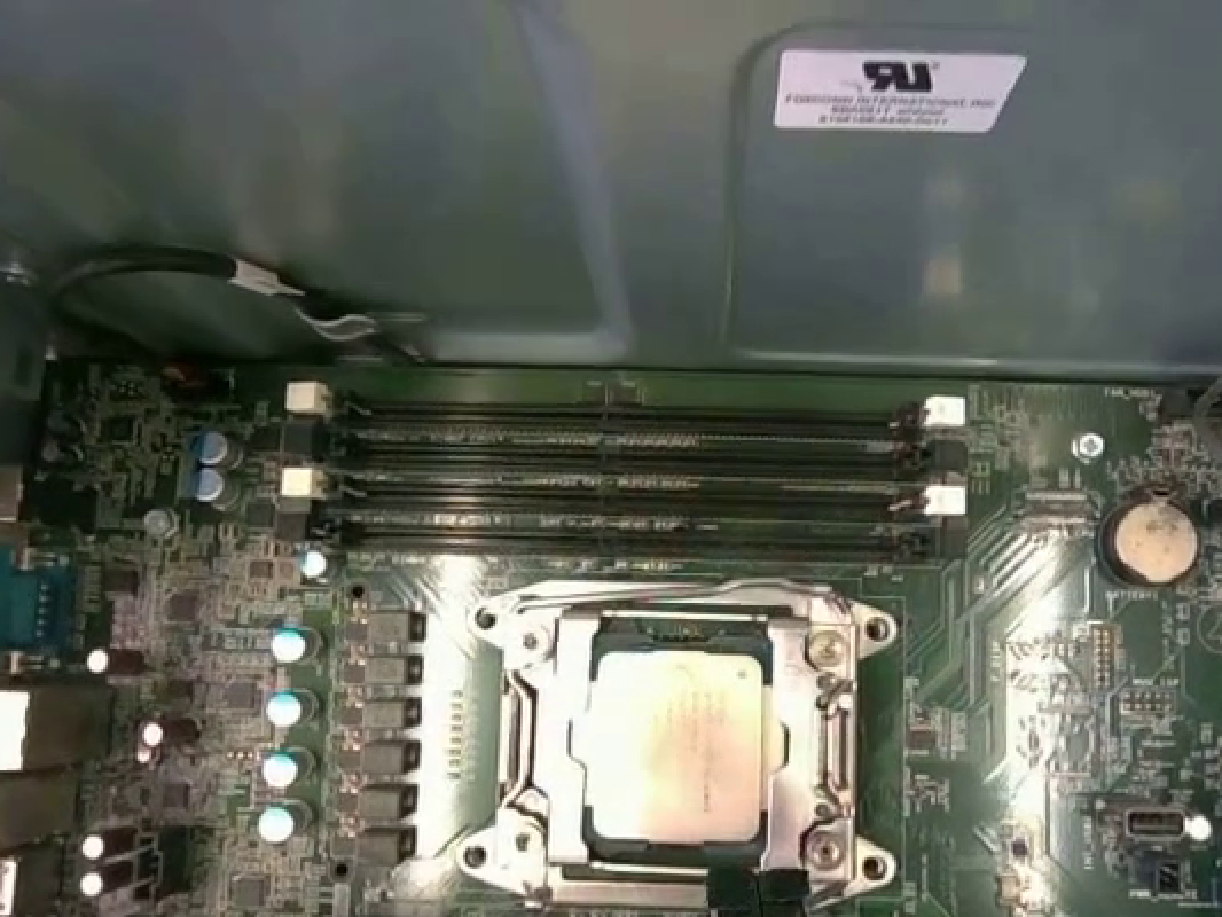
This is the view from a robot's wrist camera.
Find the true width of the cpu. Answer in centimetres. No need to be exact. Spell it out.
Four centimetres

how far is the cover at column 831, row 727 from the cpu at column 679, row 732 in real life
Answer in centimetres. No need to be exact. Spell it out.
Four centimetres

How far off is the cover from whoever took this picture? Answer in centimetres. No need to be exact. Spell it out.
Twenty-one centimetres

Depth reading at the cpu? Answer in centimetres. No need to be exact. Spell it out.
Twenty-one centimetres

